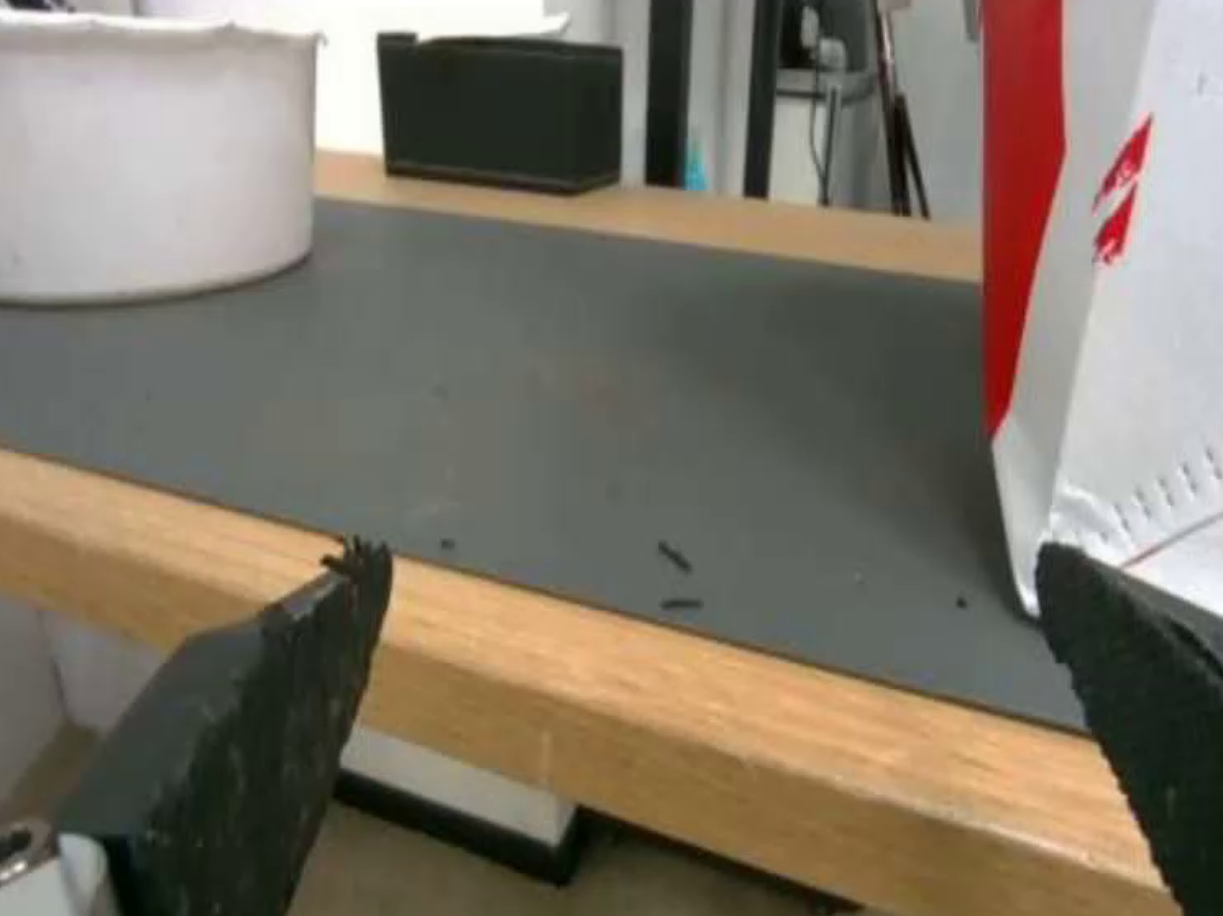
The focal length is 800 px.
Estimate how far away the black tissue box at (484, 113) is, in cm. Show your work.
Physical size ≈ 22.6 cm
Edge pixels: (382, 111), (620, 117)
Apparent size = √((620 - 382)² + (117 - 111)²) = 238 px
Depth = focal length × physical size / apparent size = 800 × 22.6 / 238 = 76.0 cm
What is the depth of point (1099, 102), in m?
0.189
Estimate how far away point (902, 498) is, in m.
0.286
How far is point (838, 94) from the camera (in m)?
1.875
